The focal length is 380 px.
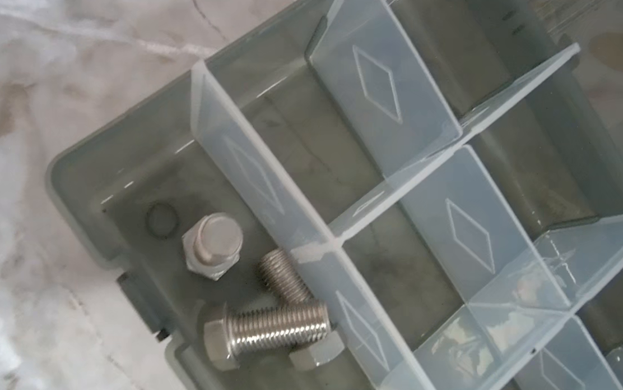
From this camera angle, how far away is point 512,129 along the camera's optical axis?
22.2 centimetres

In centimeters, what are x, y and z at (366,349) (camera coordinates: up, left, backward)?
(-6.1, -2.2, -15.8)

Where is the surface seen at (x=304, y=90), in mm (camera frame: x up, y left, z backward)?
(46, 6, -200)

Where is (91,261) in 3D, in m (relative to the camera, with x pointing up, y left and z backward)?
(-0.027, 0.099, -0.153)

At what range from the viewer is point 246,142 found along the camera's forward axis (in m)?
0.134

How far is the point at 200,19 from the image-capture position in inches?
7.63

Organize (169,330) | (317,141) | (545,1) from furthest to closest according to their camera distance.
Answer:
(545,1) → (317,141) → (169,330)

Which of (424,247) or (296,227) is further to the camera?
(424,247)

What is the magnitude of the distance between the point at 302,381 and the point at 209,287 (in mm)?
61

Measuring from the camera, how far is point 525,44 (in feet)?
0.633

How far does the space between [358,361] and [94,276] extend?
12.8 centimetres

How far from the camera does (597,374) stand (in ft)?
0.526

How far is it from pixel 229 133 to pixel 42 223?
0.094m

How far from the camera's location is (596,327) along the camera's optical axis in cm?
23.2

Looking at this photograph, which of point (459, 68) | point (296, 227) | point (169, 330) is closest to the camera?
point (169, 330)

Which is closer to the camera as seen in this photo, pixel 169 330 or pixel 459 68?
pixel 169 330

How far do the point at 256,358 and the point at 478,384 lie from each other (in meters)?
0.089

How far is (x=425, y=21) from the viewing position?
0.227 meters

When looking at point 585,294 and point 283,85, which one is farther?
point 283,85

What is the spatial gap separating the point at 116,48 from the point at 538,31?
0.597ft

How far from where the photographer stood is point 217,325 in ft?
0.476

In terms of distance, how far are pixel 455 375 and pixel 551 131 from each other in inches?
4.65

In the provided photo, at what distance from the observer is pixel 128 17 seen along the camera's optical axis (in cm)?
18.2
